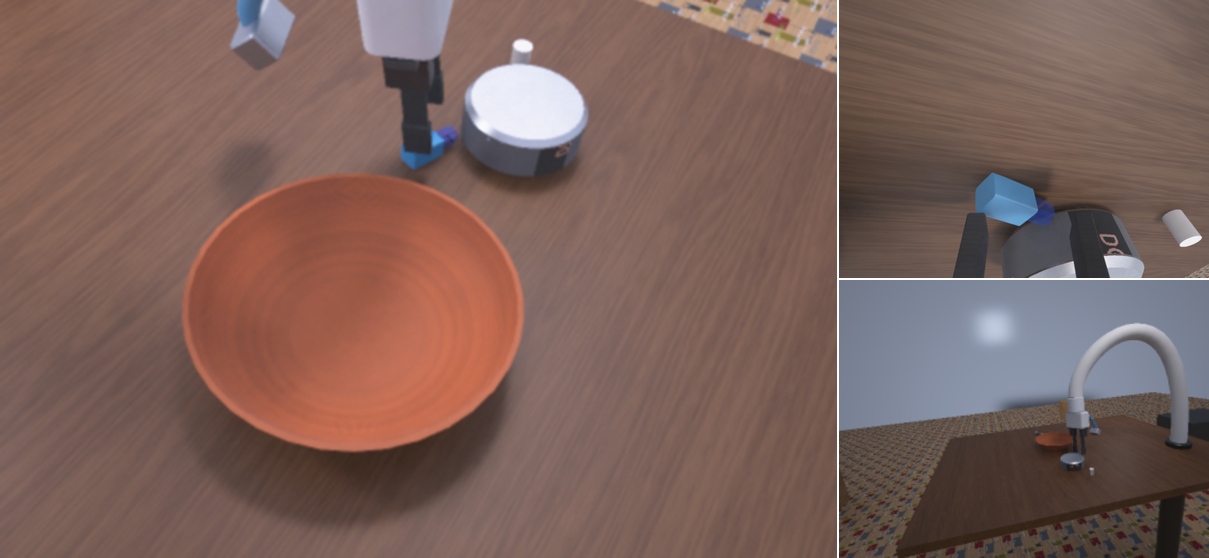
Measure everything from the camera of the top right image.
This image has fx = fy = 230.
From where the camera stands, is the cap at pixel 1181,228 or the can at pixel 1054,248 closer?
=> can
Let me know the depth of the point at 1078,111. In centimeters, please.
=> 9.3
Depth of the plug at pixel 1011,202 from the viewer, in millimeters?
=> 102
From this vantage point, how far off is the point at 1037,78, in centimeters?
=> 8.1
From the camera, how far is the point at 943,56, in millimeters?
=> 71
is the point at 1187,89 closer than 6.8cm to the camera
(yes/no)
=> no
